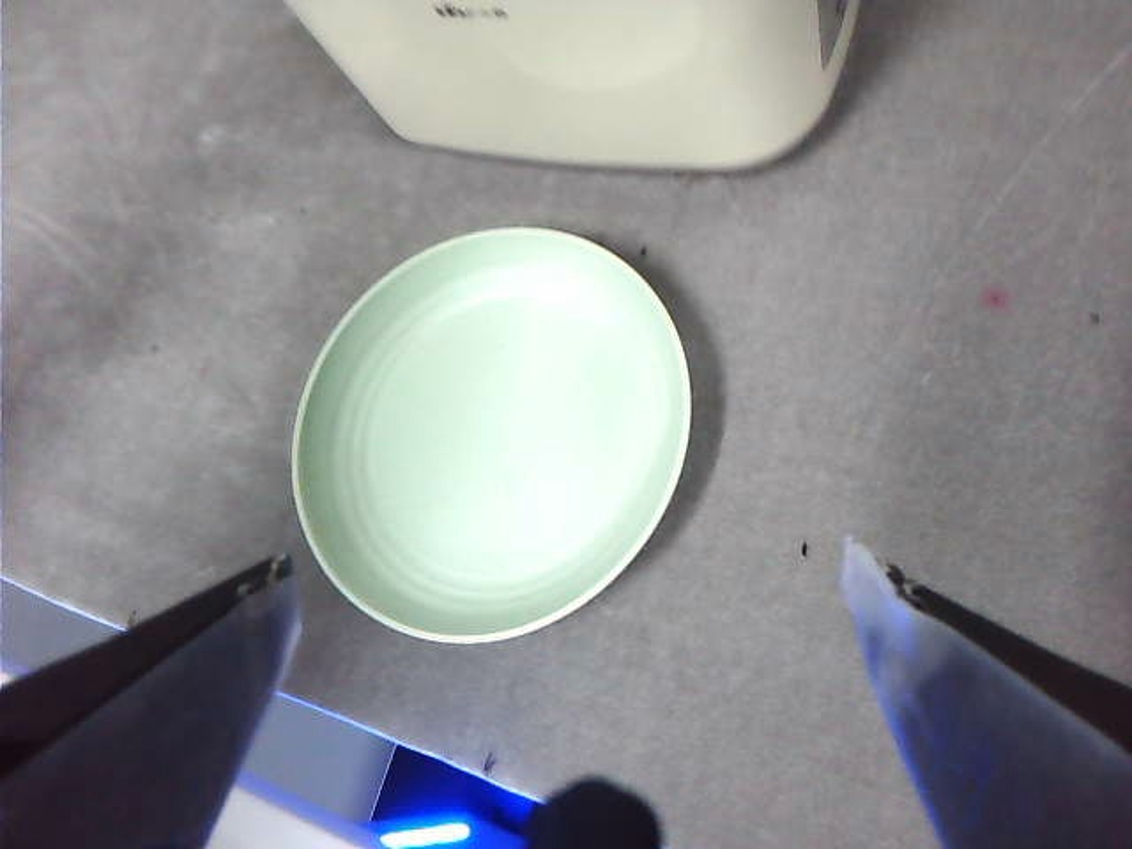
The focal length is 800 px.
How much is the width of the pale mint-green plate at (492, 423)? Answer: approx. 19.9 centimetres
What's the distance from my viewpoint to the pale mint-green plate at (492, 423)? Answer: approx. 39.1 centimetres
